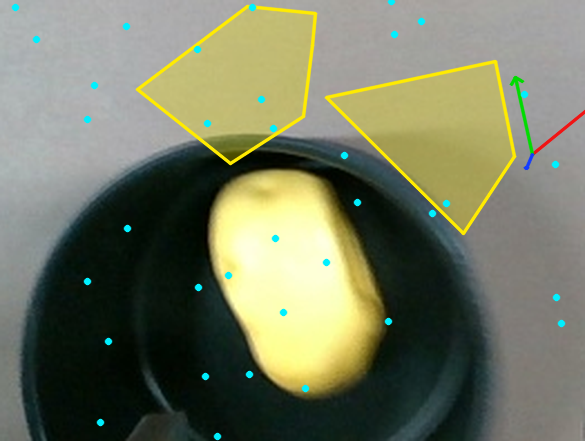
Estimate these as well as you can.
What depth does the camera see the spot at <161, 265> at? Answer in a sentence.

By my estimate, the spot at <161, 265> is 39.3 centimeters from the camera.

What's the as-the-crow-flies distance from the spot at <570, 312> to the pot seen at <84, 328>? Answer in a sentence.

The distance from the spot at <570, 312> to the pot seen at <84, 328> is 20.1 centimeters.

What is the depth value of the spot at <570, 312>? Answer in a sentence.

The image puts the spot at <570, 312> at a depth of 37.1 centimeters.

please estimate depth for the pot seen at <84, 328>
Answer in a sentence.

Relative to the camera, the pot seen at <84, 328> sits at a depth of 36.1 centimeters.

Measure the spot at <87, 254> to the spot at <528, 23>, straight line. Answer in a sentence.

The Euclidean distance from the spot at <87, 254> to the spot at <528, 23> measures 20.1 centimeters.

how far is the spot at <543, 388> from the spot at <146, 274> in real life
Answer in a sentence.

Measured in 3D, the distance from the spot at <146, 274> to the spot at <543, 388> is 18.0 centimeters.

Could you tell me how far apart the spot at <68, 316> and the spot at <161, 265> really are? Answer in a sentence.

The real-world distance between the spot at <68, 316> and the spot at <161, 265> is approximately 5.4 centimeters.

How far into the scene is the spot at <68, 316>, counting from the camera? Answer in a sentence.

The spot at <68, 316> has a depth from the camera of 34.9 centimeters.

